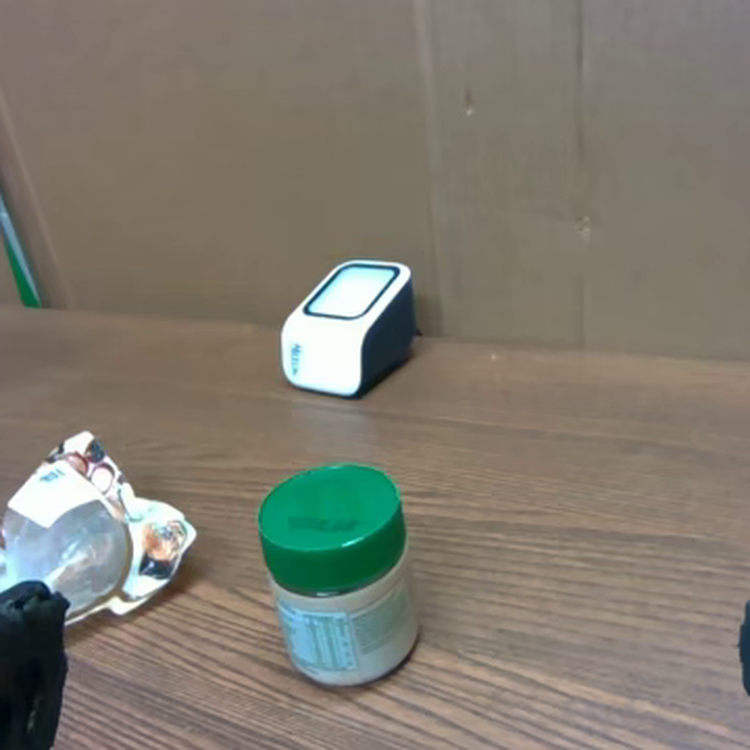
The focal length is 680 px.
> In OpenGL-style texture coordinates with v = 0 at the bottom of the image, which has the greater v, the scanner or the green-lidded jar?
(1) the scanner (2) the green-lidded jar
1
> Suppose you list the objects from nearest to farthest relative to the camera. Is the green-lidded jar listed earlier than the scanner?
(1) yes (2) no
1
